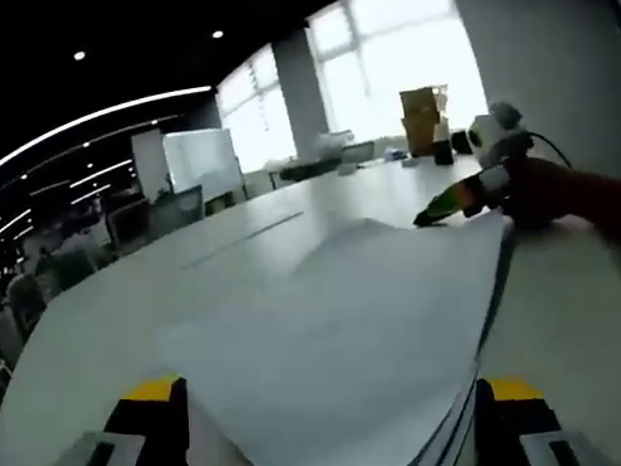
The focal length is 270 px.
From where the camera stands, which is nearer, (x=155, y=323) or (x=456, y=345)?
(x=456, y=345)

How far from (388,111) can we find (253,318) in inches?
104.17

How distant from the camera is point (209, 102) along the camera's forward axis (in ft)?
14.629

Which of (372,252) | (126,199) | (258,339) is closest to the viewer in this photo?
(258,339)

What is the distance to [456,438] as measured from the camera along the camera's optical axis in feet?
0.258

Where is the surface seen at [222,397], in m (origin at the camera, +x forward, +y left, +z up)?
(0.141, 0.059, -0.104)

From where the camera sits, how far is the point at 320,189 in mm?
946

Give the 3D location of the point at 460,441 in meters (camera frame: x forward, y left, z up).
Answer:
(0.077, -0.067, -0.092)

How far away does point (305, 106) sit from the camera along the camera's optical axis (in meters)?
3.016

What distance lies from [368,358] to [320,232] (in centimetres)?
30.1

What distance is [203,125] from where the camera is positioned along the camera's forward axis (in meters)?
4.853

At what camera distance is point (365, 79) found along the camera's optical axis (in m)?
2.397

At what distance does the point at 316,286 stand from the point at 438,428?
0.603 feet

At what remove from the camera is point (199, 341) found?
0.210m

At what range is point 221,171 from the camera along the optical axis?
2241mm

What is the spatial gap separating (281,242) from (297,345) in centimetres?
26.9

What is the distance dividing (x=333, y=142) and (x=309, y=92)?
951mm

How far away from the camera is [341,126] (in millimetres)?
2829

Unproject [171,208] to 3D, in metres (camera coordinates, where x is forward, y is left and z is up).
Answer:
(1.193, 0.689, 0.135)

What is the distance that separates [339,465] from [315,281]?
19.3 cm

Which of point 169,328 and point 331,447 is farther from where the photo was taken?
point 169,328

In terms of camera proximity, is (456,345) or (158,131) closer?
(456,345)

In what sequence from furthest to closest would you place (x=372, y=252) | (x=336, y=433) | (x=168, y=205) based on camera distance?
(x=168, y=205), (x=372, y=252), (x=336, y=433)
